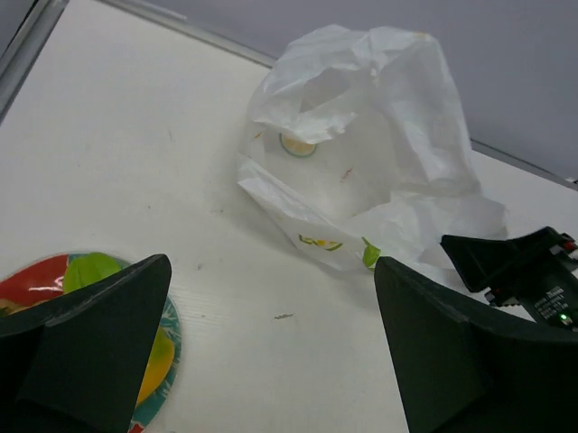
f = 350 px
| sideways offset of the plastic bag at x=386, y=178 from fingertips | Right by 14 cm. |
